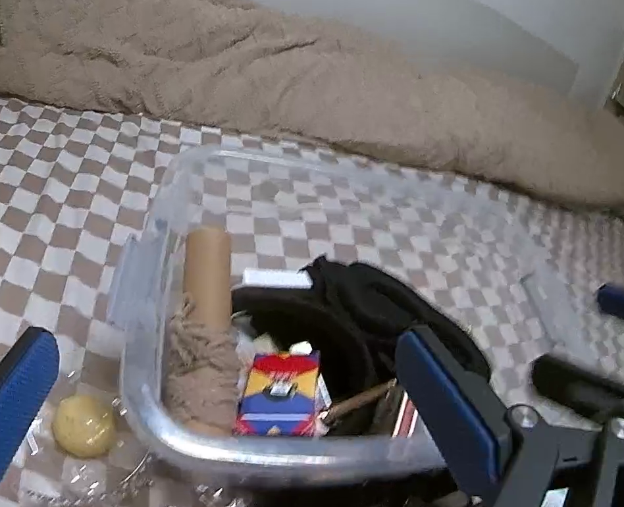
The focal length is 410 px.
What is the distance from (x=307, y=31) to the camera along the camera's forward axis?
0.80 metres

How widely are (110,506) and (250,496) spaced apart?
4.93 inches

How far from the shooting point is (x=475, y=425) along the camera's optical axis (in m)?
0.08

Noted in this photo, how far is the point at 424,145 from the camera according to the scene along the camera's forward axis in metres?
0.84

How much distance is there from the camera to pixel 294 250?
0.57m

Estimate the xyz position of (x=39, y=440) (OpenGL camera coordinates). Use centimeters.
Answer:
(-23.1, -17.9, -27.5)

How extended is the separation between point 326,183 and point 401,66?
63.8 cm

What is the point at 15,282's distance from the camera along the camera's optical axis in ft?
1.20

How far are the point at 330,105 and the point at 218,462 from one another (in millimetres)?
743

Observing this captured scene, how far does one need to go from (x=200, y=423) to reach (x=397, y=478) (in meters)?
0.19

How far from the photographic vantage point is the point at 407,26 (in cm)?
97.7

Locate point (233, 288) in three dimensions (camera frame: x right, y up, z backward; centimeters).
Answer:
(-7.1, -3.2, -36.5)

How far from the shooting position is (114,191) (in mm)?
527

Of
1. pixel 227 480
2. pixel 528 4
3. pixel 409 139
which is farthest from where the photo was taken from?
pixel 528 4

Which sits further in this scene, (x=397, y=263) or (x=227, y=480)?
(x=397, y=263)

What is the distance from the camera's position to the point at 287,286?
39.2 centimetres

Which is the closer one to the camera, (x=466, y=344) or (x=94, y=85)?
(x=466, y=344)

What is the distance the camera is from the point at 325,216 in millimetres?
653

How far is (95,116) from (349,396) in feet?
2.10

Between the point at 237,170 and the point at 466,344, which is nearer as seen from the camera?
the point at 237,170

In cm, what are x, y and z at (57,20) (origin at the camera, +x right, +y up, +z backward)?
(-45.0, 43.0, -54.2)

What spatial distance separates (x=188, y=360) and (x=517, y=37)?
1.30 metres

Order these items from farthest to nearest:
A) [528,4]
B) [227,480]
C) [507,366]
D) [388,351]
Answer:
1. [528,4]
2. [507,366]
3. [388,351]
4. [227,480]
